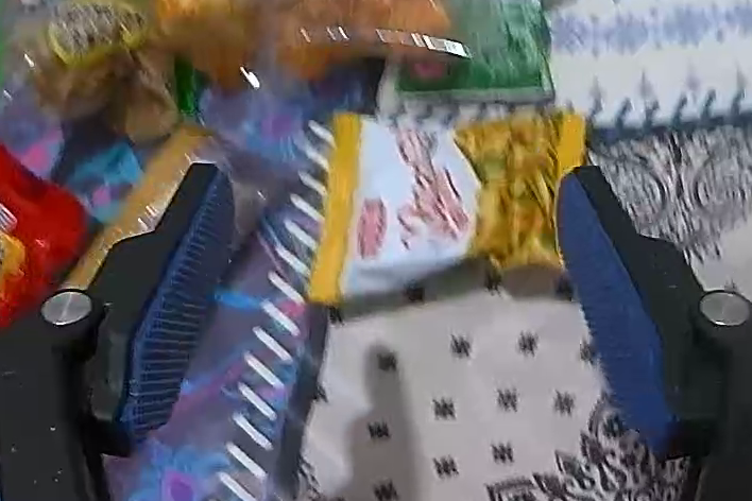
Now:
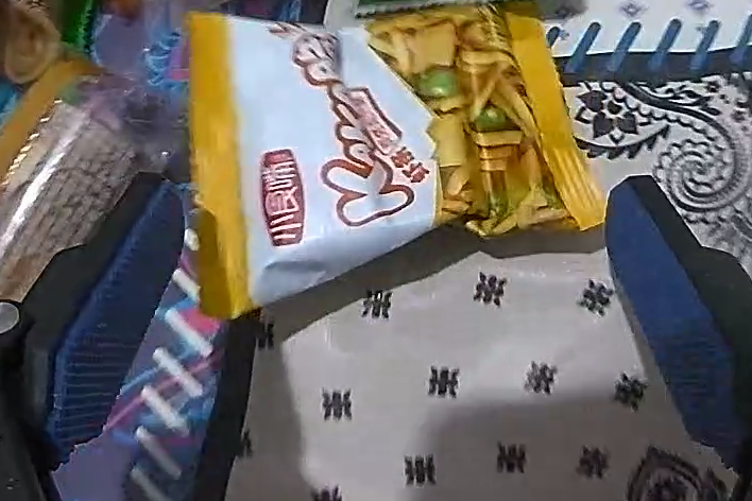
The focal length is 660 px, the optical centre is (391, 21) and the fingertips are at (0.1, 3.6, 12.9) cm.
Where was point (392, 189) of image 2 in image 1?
[442, 229]
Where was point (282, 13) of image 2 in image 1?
[347, 97]
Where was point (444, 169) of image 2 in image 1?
[480, 220]
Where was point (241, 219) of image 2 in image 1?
[345, 244]
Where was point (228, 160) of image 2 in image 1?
[346, 208]
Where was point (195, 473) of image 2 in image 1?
[284, 416]
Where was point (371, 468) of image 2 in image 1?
[410, 407]
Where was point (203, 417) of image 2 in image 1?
[292, 375]
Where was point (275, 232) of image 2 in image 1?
[363, 251]
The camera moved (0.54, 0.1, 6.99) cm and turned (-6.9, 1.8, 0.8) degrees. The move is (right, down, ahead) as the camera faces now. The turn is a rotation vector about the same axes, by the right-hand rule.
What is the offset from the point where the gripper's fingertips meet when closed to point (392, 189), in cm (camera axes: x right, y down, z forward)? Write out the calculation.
In image 1: (442, 229)
Lens distortion: too large to triangulate
Depth ~ 12.3 cm
Right of the camera = (x - centre x) * depth / focal length = (392 - 391) * 12.3 / 660 = 0.0 cm
Down from the camera = (y - centre y) * depth / focal length = (189 - 21) * 12.3 / 660 = 3.1 cm
Offset = (right, down, depth) - fingertips = (0.0, 3.1, 12.3) - (0.1, 3.6, 12.9) = (-0.1, -0.5, -0.6) cm
Between the fingers? yes
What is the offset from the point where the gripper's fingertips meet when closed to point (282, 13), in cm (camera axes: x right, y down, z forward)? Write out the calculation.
In image 1: (347, 97)
Lens distortion: small
Corrected for the turn = (347, 97) rotated by (6.9, -1.8, -0.8) degrees = (327, 18)
Parallax in x = 327 - 282 = 45 px
Pixels from centre = 327 - 391 = -64 px
Depth = (focal length * move right - pixels from centre * move ahead) / parallax = (660 * 0.54 - (-64) * 6.99) / 45 = (356.4 - (-447.36)) / 45 = 803.76 / 45 = 17.9 cm
Right of the camera = (x - centre x) * depth / focal length = (282 - 391) * 17.9 / 660 = -3.0 cm
Down from the camera = (y - centre y) * depth / focal length = (13 - 21) * 17.9 / 660 = -0.2 cm
Offset = (right, down, depth) - fingertips = (-3.0, -0.2, 17.9) - (0.1, 3.6, 12.9) = (-3.1, -3.8, 5.0) cm
Between the fingers? no
